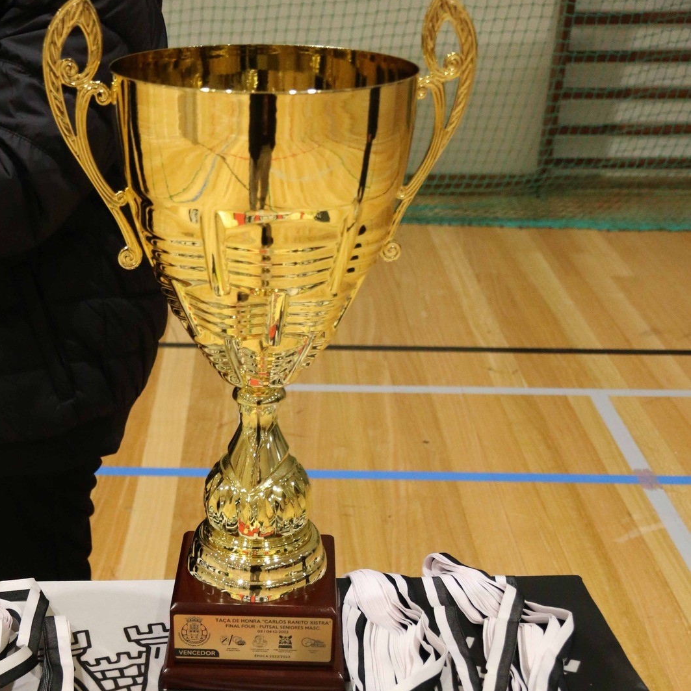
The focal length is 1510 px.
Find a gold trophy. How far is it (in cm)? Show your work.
Location: (260, 285)
Opposite edges: (255, 686), (260, 46)
Size in pixels = √((260 − 255)² + (686 − 46)²) = 640 px
Physical size ≈ 59.7 cm
Depth = focal length × physical size ÷ size in pixels = 1510 × 59.7 ÷ 640 = 140.9 cm
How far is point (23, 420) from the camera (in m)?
1.778
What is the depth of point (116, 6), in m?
1.549
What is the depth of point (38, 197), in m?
1.599
